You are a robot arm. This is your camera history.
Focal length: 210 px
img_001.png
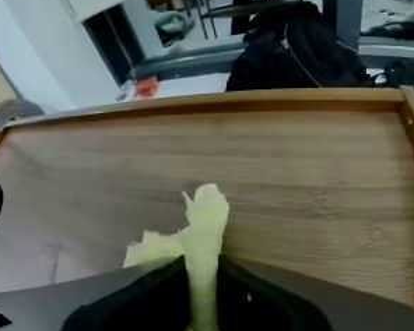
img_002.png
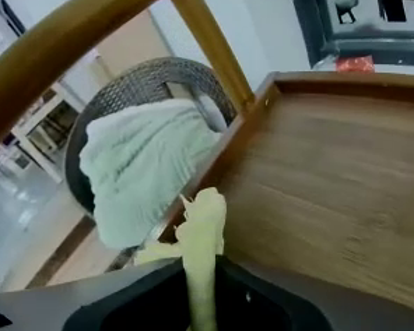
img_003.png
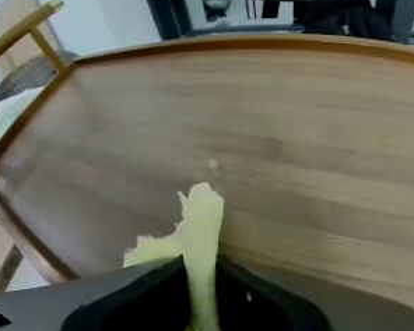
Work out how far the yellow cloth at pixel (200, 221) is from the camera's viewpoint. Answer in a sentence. The image puts the yellow cloth at pixel (200, 221) at a depth of 11.7 centimeters.
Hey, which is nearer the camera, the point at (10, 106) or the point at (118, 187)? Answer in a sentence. Between the point at (10, 106) and the point at (118, 187), the one that comes first in depth is the point at (118, 187).
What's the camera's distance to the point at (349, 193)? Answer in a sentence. The estimated depth of the point at (349, 193) from the camera is 11.8 centimeters.
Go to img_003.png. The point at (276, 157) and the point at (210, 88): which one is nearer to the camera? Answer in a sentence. Between the point at (276, 157) and the point at (210, 88), the one closer to the camera is the point at (276, 157).
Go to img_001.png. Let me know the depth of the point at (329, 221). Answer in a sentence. The range from the camera to the point at (329, 221) is 10.9 centimeters.
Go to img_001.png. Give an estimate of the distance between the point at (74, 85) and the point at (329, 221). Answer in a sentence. The distance of the point at (74, 85) from the point at (329, 221) is about 88.8 centimeters.
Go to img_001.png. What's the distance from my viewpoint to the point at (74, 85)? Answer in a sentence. The image puts the point at (74, 85) at a depth of 69.9 centimeters.
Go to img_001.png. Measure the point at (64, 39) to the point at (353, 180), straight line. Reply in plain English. Straight-line distance, the point at (64, 39) to the point at (353, 180): 92.0 centimeters.
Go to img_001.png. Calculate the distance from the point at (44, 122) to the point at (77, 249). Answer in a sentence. The point at (44, 122) and the point at (77, 249) are 25.3 centimeters apart.
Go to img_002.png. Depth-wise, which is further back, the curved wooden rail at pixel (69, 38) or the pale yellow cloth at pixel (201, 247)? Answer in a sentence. Checking the curved wooden rail at pixel (69, 38) against the pale yellow cloth at pixel (201, 247), the farther from the camera turns out to be the pale yellow cloth.
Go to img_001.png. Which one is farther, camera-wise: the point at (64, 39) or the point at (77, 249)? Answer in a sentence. Seen from the camera, of the point at (64, 39) and the point at (77, 249) the further one is the point at (64, 39).
